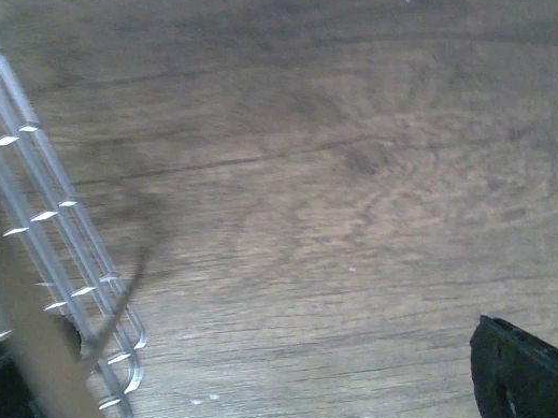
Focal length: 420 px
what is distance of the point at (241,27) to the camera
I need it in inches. about 7 inches
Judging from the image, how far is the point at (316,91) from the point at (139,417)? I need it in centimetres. about 16 centimetres
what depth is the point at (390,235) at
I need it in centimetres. about 18 centimetres
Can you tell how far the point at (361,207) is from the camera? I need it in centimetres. about 18 centimetres
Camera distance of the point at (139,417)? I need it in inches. about 7 inches
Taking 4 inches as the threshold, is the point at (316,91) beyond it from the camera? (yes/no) yes
